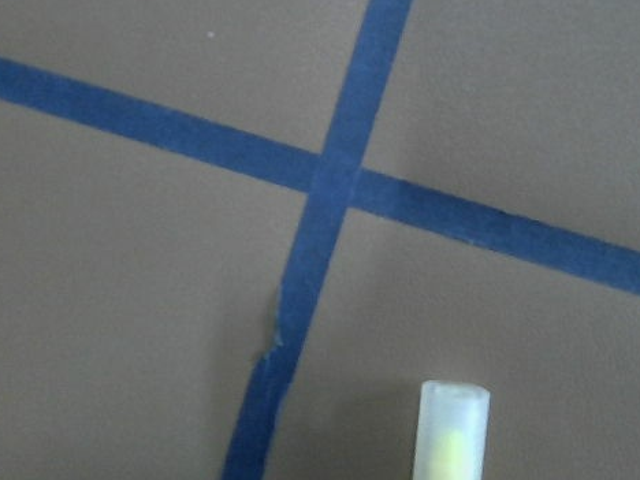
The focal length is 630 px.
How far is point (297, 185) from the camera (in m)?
0.156
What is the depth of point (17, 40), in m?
0.158
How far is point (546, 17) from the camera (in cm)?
15.4
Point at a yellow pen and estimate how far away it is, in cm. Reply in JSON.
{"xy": [453, 454], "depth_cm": 14.2}
